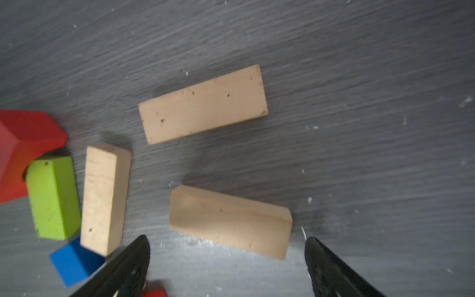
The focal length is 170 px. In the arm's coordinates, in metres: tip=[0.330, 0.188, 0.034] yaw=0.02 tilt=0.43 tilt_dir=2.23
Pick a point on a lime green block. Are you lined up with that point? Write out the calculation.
Lime green block: at (50, 178)
Where the gripper would land: (229, 238)
Offset right in the image ~ -0.135 m
Offset up in the image ~ 0.026 m
Image right, in the arm's axes = (cos(yaw), sin(yaw)) = (cos(0.02), sin(0.02)) = (1.000, 0.020)
Image up, in the arm's axes = (-sin(yaw), cos(yaw)) = (-0.020, 1.000)
Move = offset right * image right + offset up * image up = -0.135 * (1.000, 0.020) + 0.026 * (-0.020, 1.000) = (-0.136, 0.023) m
New position = tip + move = (0.330, 0.188) + (-0.136, 0.023) = (0.194, 0.211) m
Length of the move = sqrt((-0.136)**2 + 0.023**2) = 0.138 m
Lined up (within 0.02 m)? 0.138 >= 0.02, so no
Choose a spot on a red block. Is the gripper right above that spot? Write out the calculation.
Red block: at (32, 134)
Where the gripper would land: (229, 238)
Offset right in the image ~ -0.138 m
Offset up in the image ~ 0.056 m
Image right, in the arm's axes = (cos(yaw), sin(yaw)) = (cos(0.02), sin(0.02)) = (1.000, 0.020)
Image up, in the arm's axes = (-sin(yaw), cos(yaw)) = (-0.020, 1.000)
Move = offset right * image right + offset up * image up = -0.138 * (1.000, 0.020) + 0.056 * (-0.020, 1.000) = (-0.139, 0.053) m
New position = tip + move = (0.330, 0.188) + (-0.139, 0.053) = (0.191, 0.241) m
Length of the move = sqrt((-0.139)**2 + 0.053**2) = 0.149 m
Lined up (within 0.02 m)? 0.149 >= 0.02, so no
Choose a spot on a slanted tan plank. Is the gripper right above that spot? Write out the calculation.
Slanted tan plank: at (107, 159)
Where the gripper would land: (229, 238)
Offset right in the image ~ -0.081 m
Offset up in the image ~ 0.042 m
Image right, in the arm's axes = (cos(yaw), sin(yaw)) = (cos(0.02), sin(0.02)) = (1.000, 0.020)
Image up, in the arm's axes = (-sin(yaw), cos(yaw)) = (-0.020, 1.000)
Move = offset right * image right + offset up * image up = -0.081 * (1.000, 0.020) + 0.042 * (-0.020, 1.000) = (-0.082, 0.040) m
New position = tip + move = (0.330, 0.188) + (-0.082, 0.040) = (0.248, 0.228) m
Length of the move = sqrt((-0.082)**2 + 0.040**2) = 0.091 m
Lined up (within 0.02 m)? 0.091 >= 0.02, so no
